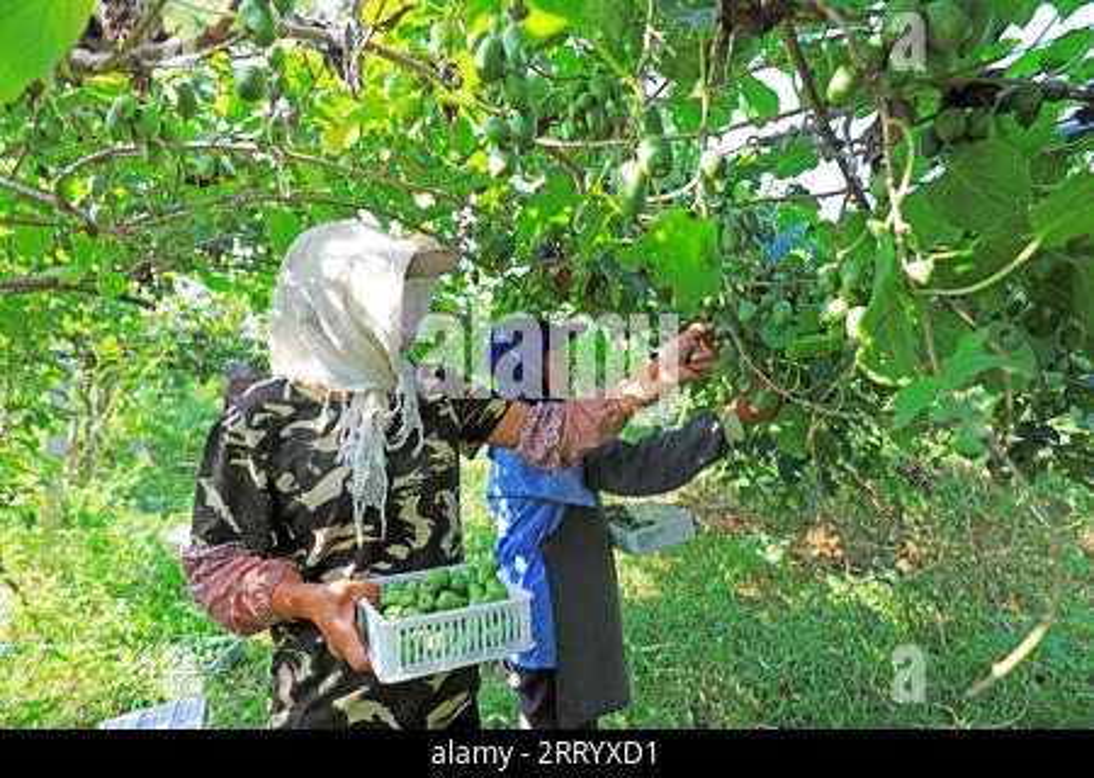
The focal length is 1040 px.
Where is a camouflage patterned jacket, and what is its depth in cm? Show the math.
Pixel: (322, 538)
Edge pixels: (297, 387), (380, 725)
Apparent span = sqrt((380 - 297)^2 + (725 - 387)^2) = 348 px
Real span ≈ 63.1 cm
Depth = focal length * real span / apparent span = 1040 * 63.1 / 348 = 188.6 cm
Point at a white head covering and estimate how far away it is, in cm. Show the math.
Pixel: (356, 339)
Edge pixels: (348, 222), (361, 543)
Apparent span = sqrt((361 - 348)^2 + (543 - 222)^2) = 321 px
Real span ≈ 57.3 cm
Depth = focal length * real span / apparent span = 1040 * 57.3 / 321 = 185.6 cm
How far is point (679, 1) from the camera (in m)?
1.08
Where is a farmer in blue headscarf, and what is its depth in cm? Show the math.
Pixel: (579, 531)
Edge pixels: (565, 725), (570, 327)
Apparent span = sqrt((570 - 565)^2 + (725 - 327)^2) = 398 px
Real span ≈ 101.7 cm
Depth = focal length * real span / apparent span = 1040 * 101.7 / 398 = 265.7 cm
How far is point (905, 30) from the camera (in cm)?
104.2
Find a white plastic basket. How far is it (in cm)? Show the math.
Pixel: (446, 633)
Edge pixels: (370, 645), (531, 621)
Apparent span = sqrt((531 - 370)^2 + (645 - 621)^2) = 163 px
Real span ≈ 29.0 cm
Depth = focal length * real span / apparent span = 1040 * 29.0 / 163 = 185.0 cm
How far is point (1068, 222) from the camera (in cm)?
100.9
